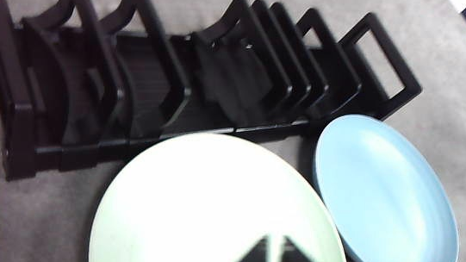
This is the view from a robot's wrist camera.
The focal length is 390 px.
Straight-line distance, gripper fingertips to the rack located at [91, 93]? About 0.227 metres straight-line.
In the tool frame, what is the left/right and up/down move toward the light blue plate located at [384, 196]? Move 0.124 metres right and 0.113 metres down.
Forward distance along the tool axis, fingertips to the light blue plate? Around 0.290 metres forward.
